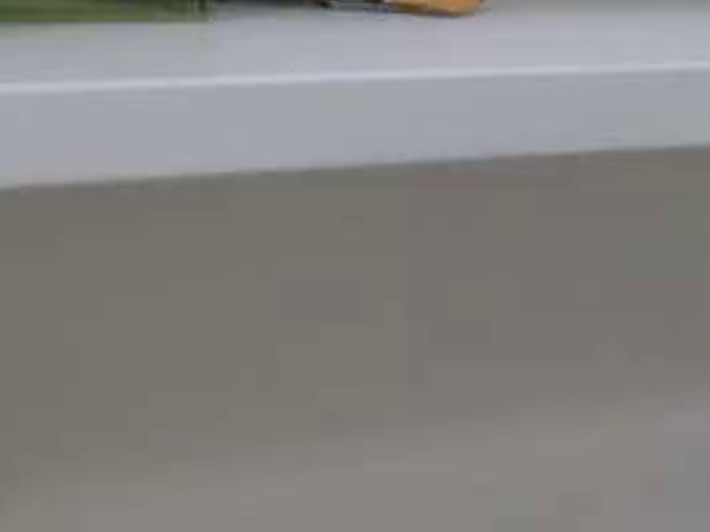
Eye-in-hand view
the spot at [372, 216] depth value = 482 millimetres
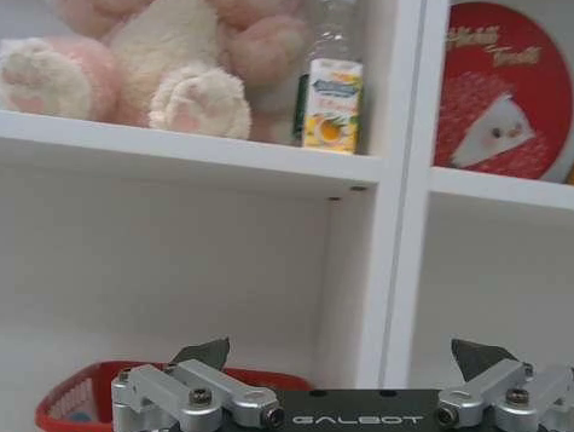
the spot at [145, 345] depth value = 564 millimetres
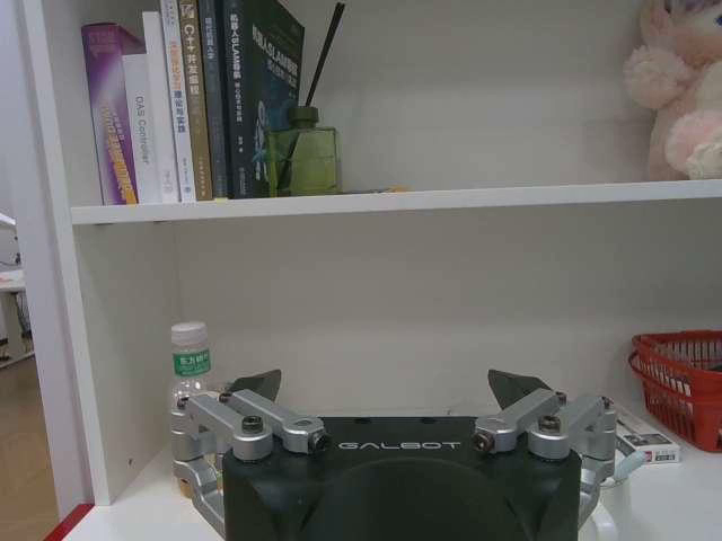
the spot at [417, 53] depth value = 661 millimetres
